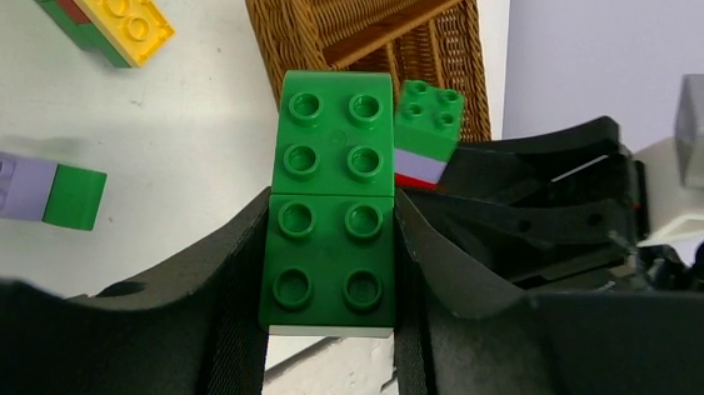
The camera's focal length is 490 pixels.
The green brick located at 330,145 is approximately 3.1 cm in width.
